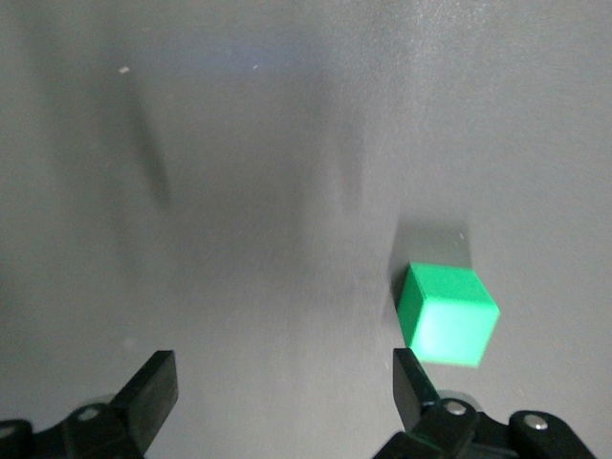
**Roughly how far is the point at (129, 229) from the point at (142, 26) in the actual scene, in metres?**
It's about 0.097 metres.

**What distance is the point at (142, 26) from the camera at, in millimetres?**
Roughly 153 millimetres.

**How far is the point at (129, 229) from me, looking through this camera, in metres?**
Approximately 0.194 metres.

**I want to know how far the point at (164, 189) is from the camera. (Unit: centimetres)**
Close to 18.4 centimetres.

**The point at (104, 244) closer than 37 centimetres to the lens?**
Yes

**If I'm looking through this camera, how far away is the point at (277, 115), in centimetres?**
Close to 16.7 centimetres.

